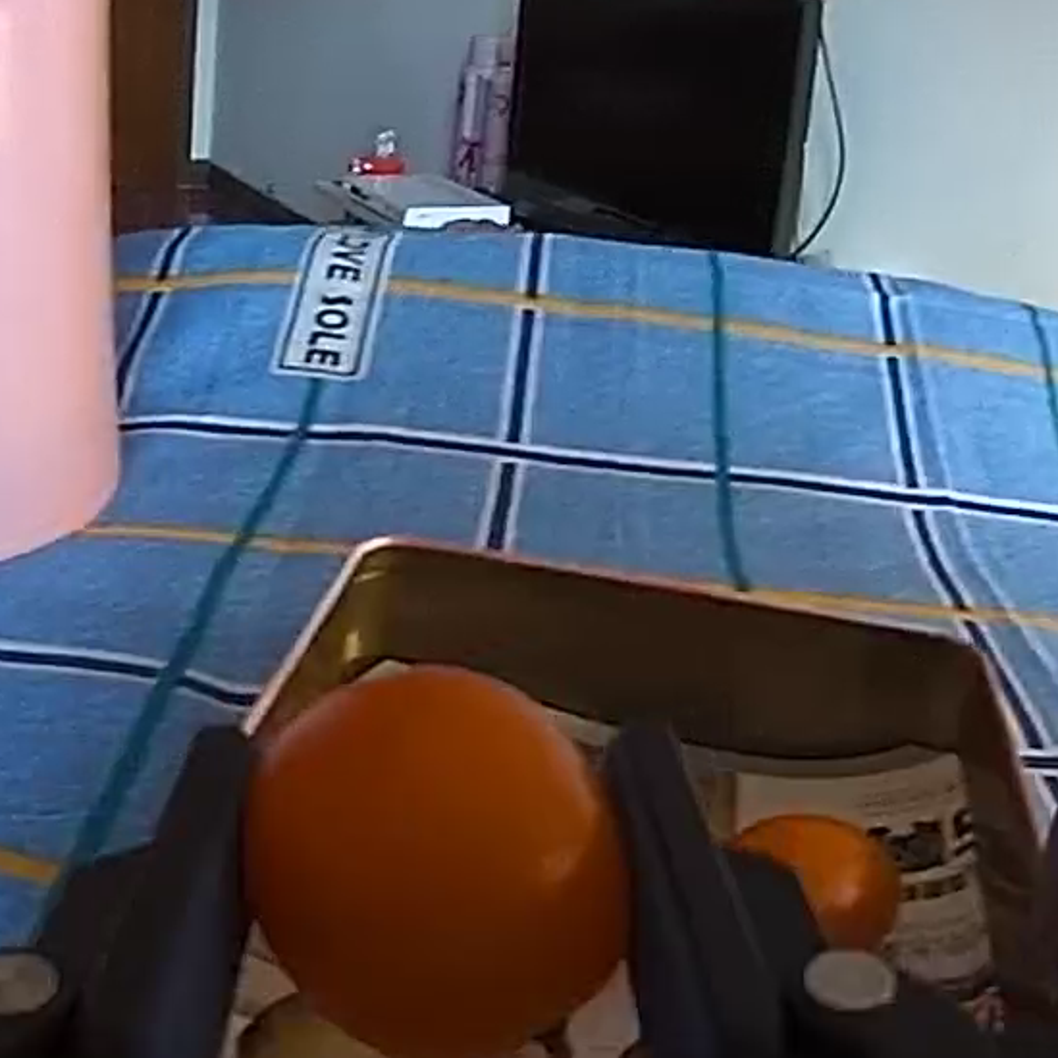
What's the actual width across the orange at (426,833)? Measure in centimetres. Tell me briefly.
From the image, the width of the orange at (426,833) is estimated at 3.3 centimeters.
